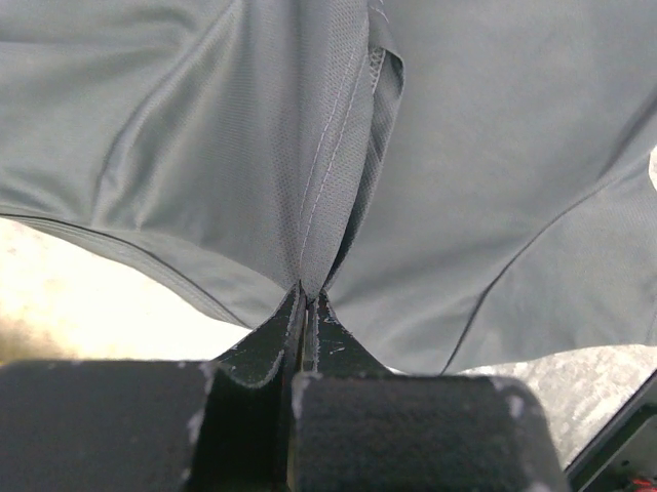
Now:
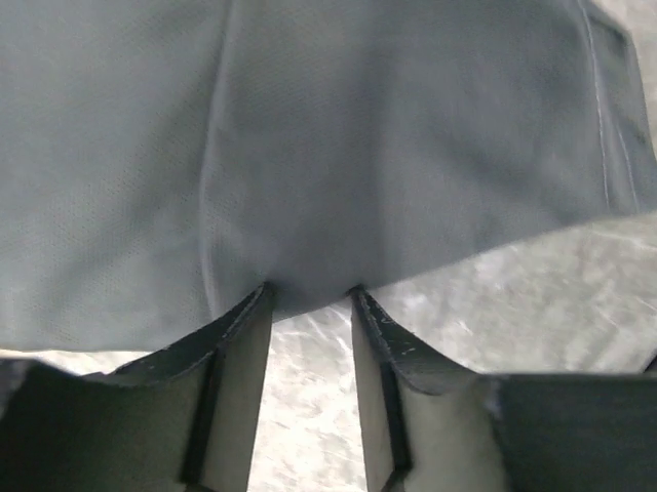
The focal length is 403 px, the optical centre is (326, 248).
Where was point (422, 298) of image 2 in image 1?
[524, 364]
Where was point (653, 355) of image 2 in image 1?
[610, 417]
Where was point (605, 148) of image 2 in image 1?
[623, 311]
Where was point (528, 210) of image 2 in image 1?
[586, 331]
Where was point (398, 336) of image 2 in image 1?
on the gripper
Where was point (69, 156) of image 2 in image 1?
[405, 251]
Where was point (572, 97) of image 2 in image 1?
[618, 288]
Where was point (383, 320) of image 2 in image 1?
on the gripper
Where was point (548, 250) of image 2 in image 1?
[586, 352]
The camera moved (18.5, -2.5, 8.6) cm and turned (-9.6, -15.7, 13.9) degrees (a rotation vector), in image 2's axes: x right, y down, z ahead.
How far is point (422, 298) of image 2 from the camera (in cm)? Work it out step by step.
Same point in image 1: (524, 364)
Lens distortion: small
Without the rotation = (524, 364) rotated by (9.6, 15.7, -13.9) degrees = (698, 236)
Parallax in x = 698 - 422 = 276 px
Pixels from centre = 698 - 326 = 372 px
Depth = (focal length × move right - pixels from centre × move ahead) / parallax = (403 × 18.5 - 372 × 8.6) / 276 = (7455.5 - 3199.2) / 276 = 4256.3 / 276 = 15.4 cm
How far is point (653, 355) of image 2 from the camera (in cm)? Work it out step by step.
Same point in image 1: (610, 417)
Lens distortion: small
Without the rotation = (610, 417) rotated by (9.6, 15.7, -13.9) degrees = (835, 276)
Parallax in x = 835 - 653 = 182 px
Pixels from centre = 835 - 326 = 509 px
Depth = (focal length × move right - pixels from centre × move ahead) / parallax = (403 × 18.5 - 509 × 8.6) / 182 = (7455.5 - 4377.4) / 182 = 3078.1 / 182 = 16.9 cm
